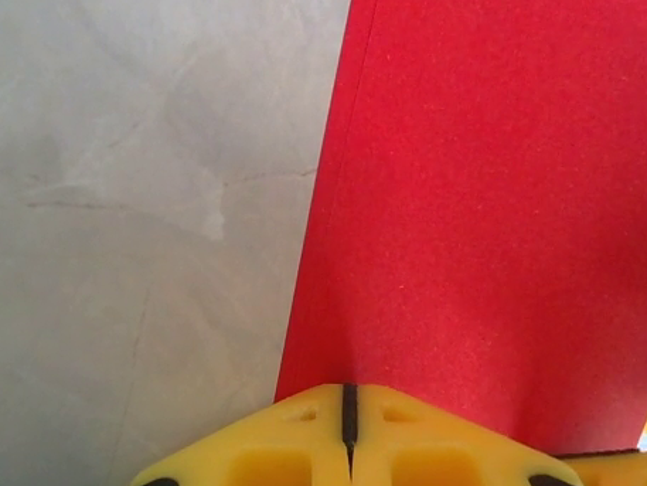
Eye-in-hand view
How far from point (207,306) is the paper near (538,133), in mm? about 58 mm
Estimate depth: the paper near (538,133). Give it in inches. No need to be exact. about 3 in
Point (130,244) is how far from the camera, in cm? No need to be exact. about 6 cm
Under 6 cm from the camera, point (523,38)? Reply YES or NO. NO
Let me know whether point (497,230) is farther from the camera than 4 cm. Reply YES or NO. YES
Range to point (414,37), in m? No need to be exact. about 0.07 m
